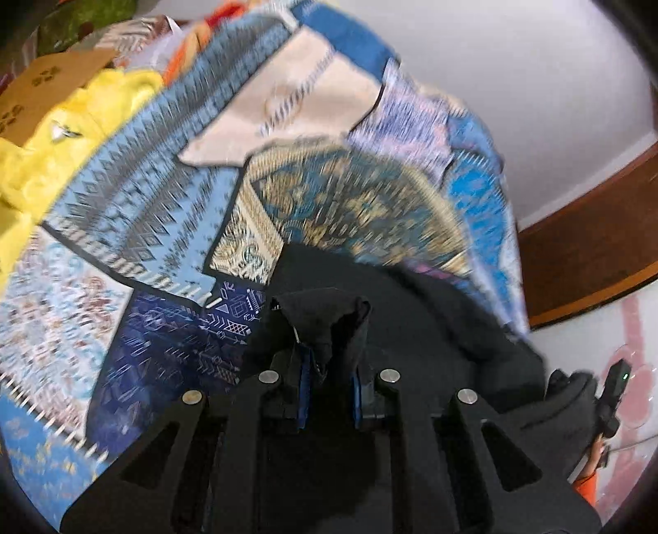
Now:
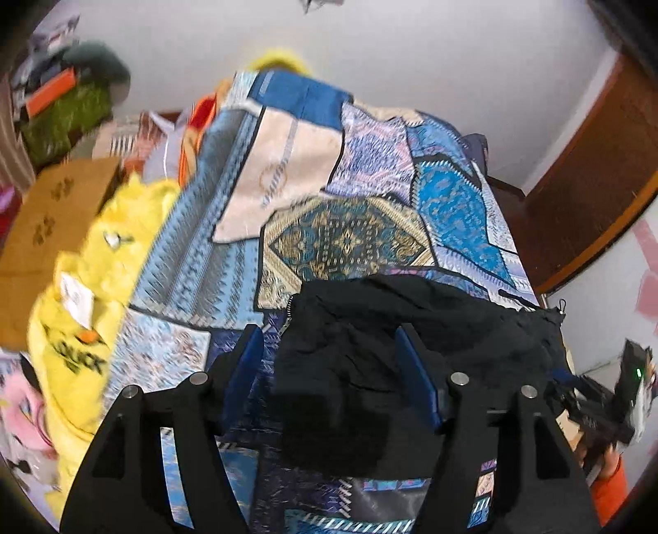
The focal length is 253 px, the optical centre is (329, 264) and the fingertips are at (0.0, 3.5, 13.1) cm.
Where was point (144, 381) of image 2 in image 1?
[39, 341]
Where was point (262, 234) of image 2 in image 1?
[246, 165]
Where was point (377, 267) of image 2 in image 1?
[401, 256]
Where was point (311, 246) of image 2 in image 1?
[312, 198]
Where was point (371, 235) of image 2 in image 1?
[400, 211]
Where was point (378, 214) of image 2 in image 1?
[413, 187]
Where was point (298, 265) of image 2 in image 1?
[285, 221]
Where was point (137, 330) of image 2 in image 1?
[40, 260]
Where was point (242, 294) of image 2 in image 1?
[192, 241]
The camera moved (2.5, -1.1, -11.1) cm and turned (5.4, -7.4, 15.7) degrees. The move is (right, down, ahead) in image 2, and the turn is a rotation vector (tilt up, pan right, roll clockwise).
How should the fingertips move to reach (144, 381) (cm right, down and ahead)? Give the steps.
In image 1: (39, 341)
Lens distortion: too large to triangulate
Estimated depth ≈ 20.6 cm
Right of the camera ≈ -21.0 cm
Down from the camera ≈ 13.2 cm
From the fingertips = (right, down, depth) - fingertips = (-21.0, 13.2, 20.6) - (0.0, 3.5, 13.1) = (-21.0, 9.7, 7.5) cm
Between the fingers? no
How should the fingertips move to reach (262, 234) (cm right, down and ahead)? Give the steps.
In image 1: (246, 165)
Lens distortion: too large to triangulate
Estimated depth ≈ 34.1 cm
Right of the camera ≈ -9.4 cm
Down from the camera ≈ -4.2 cm
From the fingertips = (right, down, depth) - fingertips = (-9.4, -4.2, 34.1) - (0.0, 3.5, 13.1) = (-9.4, -7.7, 21.0) cm
Between the fingers? no
